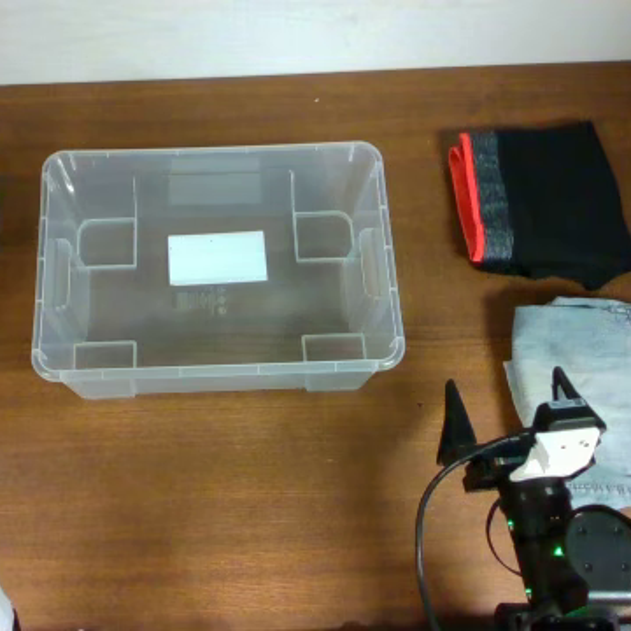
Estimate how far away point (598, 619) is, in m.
0.66
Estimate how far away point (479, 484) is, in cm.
73.0
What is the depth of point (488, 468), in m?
0.69
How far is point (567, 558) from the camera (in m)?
0.60
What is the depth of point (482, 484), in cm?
73.2
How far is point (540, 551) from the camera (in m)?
0.65
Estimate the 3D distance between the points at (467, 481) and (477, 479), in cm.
2.7
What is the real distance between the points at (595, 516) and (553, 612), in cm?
8.8
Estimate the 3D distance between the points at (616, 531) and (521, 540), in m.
0.10
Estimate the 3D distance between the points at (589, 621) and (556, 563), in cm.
9.1
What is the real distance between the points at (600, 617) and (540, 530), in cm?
7.9
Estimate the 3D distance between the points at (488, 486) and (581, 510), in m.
0.13
